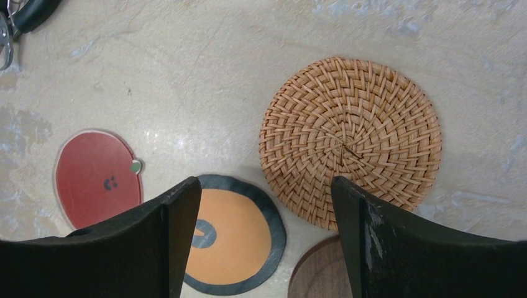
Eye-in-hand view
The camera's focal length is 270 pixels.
Because of the tan woven coaster near (350, 125), which side of the frame is the safe lane, right or left? -> Left.
To centre the tan woven coaster near (350, 125), which direction would be productive to pan, right or left? -> Right.
